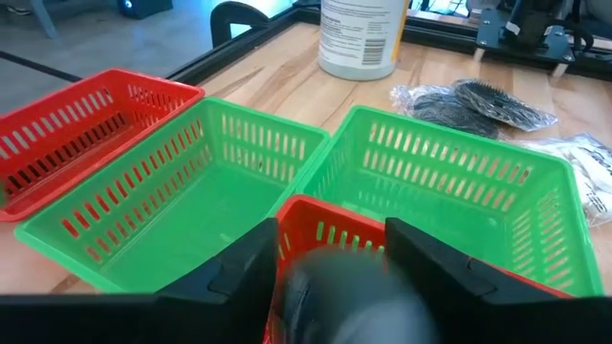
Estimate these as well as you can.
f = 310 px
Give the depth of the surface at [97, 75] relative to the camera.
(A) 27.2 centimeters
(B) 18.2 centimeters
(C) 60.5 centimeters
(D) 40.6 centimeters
A
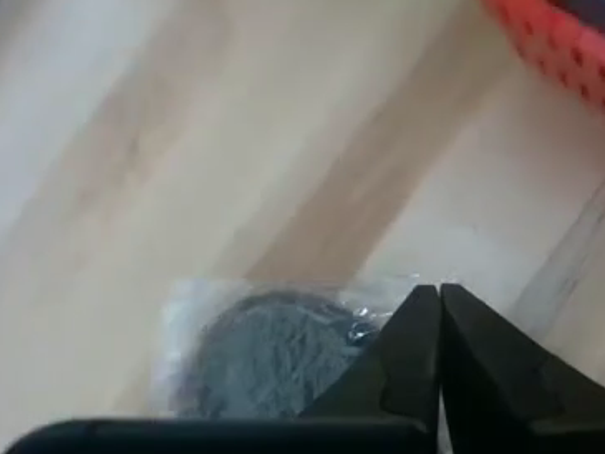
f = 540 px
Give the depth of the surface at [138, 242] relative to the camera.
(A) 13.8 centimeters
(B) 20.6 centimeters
B
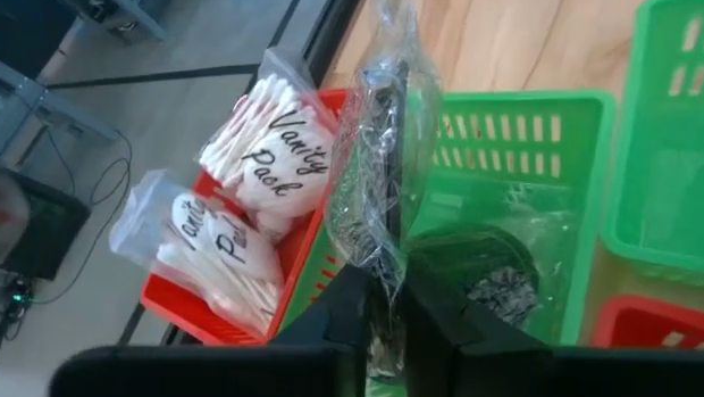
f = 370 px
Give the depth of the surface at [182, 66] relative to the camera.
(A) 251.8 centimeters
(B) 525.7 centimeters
A
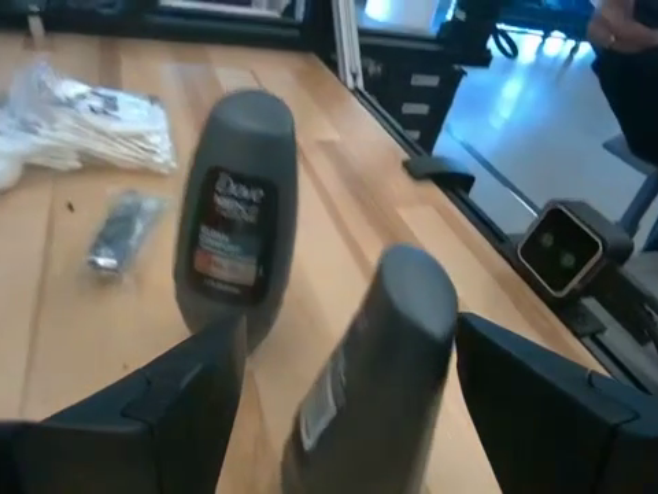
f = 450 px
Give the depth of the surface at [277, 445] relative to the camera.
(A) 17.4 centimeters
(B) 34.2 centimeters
A
